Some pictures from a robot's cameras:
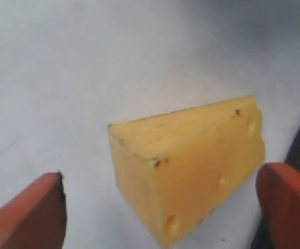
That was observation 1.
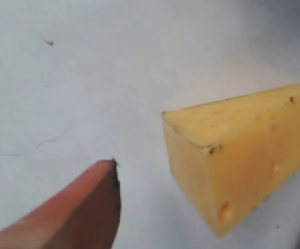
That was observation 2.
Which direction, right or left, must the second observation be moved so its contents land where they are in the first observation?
Left.
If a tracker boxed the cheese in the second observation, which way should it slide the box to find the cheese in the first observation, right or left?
Left.
